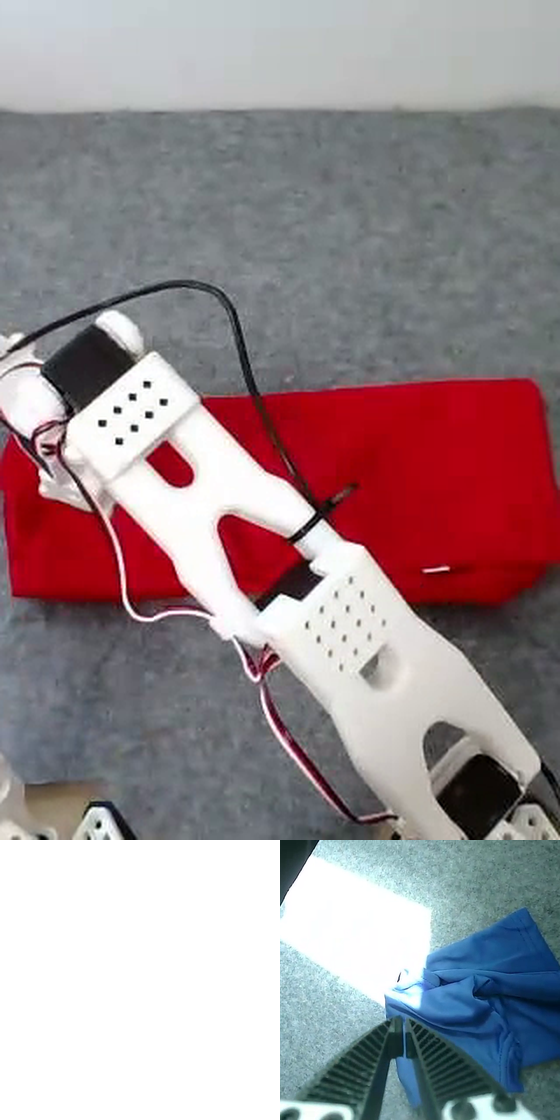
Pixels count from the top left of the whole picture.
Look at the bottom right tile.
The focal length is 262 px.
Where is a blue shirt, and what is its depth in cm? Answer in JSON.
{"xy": [505, 998], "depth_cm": 28.0}
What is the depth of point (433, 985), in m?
0.287
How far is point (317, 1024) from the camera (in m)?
0.331
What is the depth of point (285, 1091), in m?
0.327
